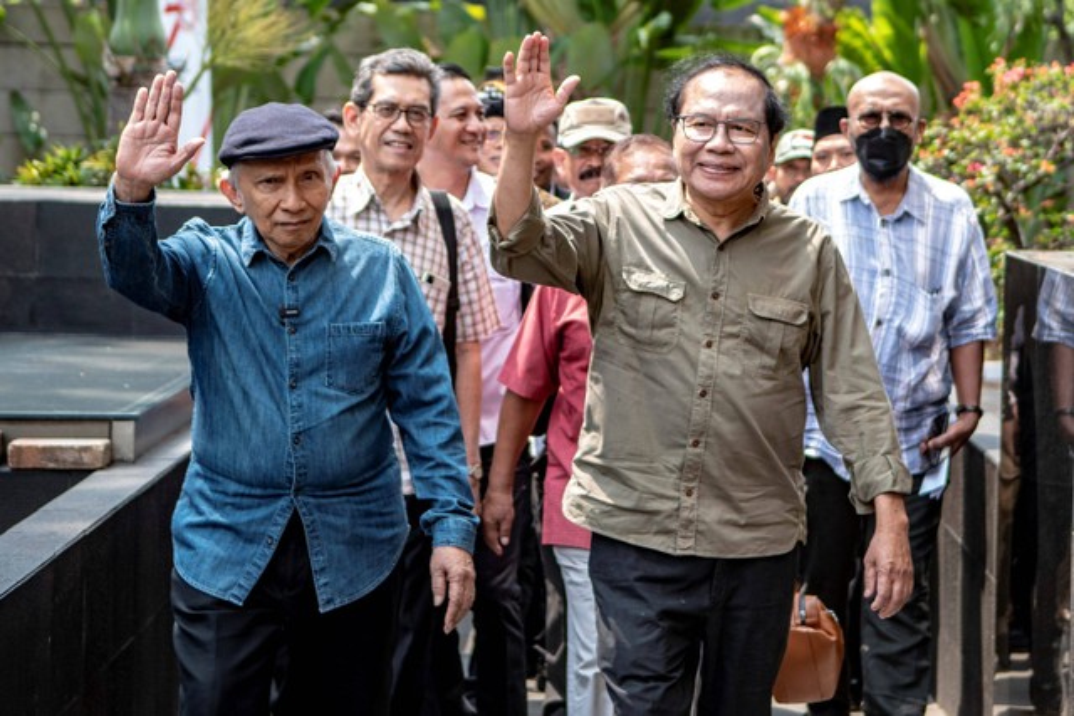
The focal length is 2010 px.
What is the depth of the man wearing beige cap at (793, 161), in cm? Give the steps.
Endpoints: (802, 128), (781, 204)
True size ~ 39.3 cm
Apparent size = sqrt((802 - 781)**2 + (204 - 128)**2) = 79 px
Depth = focal length * true size / apparent size = 2010 * 39.3 / 79 = 999.9 cm
